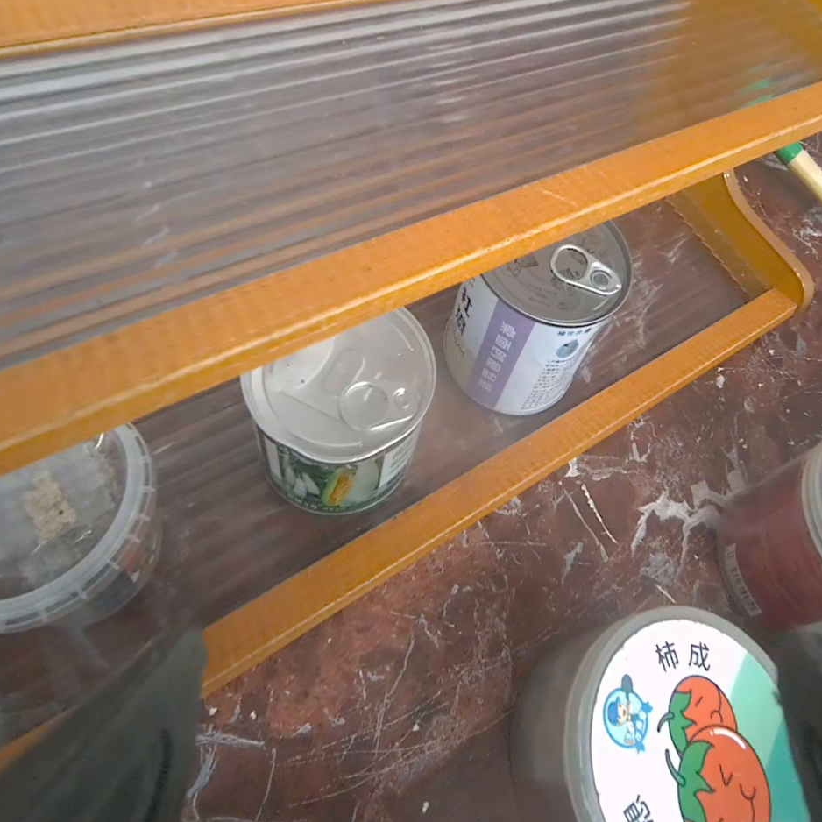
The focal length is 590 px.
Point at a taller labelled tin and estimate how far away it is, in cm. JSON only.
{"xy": [532, 313], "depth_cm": 24.7}
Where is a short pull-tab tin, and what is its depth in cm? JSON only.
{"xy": [579, 269], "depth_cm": 26.6}
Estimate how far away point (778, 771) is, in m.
0.19
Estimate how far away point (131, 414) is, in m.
0.13
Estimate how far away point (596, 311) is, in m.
0.26
